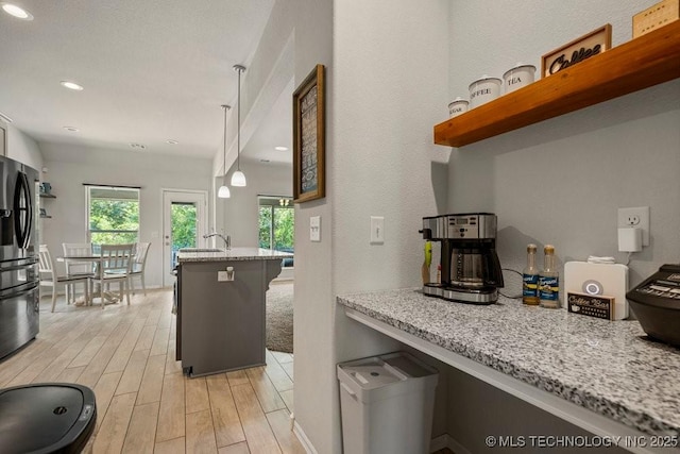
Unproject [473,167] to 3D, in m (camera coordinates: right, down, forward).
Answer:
(0.65, -0.29, 1.54)

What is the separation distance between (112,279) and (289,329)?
3.10m

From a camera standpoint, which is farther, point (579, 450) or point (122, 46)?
point (122, 46)

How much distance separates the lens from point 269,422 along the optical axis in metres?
1.89

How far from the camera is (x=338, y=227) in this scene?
1382 millimetres

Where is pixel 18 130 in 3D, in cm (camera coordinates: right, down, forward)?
(-468, -141, 462)

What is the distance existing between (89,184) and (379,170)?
6.44 metres

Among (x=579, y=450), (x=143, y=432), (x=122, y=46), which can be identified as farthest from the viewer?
(x=122, y=46)

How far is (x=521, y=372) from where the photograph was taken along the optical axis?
0.66m

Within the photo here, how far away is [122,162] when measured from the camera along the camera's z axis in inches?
237

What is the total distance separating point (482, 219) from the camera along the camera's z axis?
48.8 inches

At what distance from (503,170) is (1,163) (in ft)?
13.1

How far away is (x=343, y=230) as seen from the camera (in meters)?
1.39

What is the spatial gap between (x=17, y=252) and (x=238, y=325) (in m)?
2.33

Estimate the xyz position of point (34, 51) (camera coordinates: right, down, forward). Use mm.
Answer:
(-2608, -1497, 2709)

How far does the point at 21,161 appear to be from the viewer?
4617 millimetres

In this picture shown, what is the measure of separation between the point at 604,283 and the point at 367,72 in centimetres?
121

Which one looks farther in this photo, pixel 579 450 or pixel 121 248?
pixel 121 248

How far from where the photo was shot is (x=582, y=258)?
1120mm

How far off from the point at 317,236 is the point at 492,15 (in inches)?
50.8

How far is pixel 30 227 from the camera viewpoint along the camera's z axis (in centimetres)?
321

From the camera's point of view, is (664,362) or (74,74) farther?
(74,74)

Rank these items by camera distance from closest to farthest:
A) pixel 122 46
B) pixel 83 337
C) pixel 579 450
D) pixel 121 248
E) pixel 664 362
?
pixel 664 362
pixel 579 450
pixel 122 46
pixel 83 337
pixel 121 248
